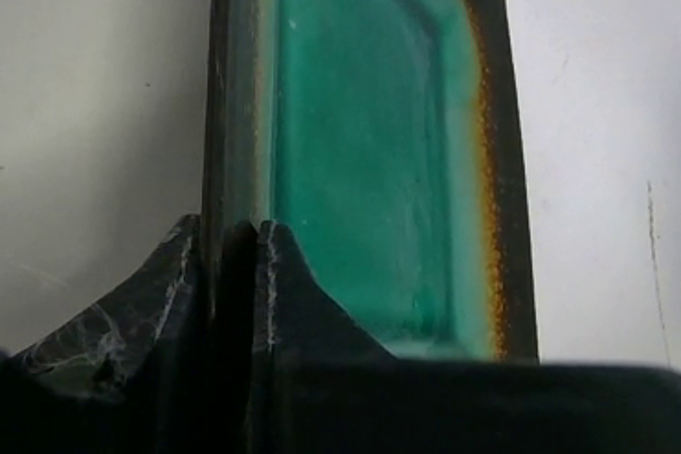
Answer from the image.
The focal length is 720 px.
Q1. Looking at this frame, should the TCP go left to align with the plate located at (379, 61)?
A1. No.

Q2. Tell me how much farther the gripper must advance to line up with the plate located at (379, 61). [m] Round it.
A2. 0.09 m.

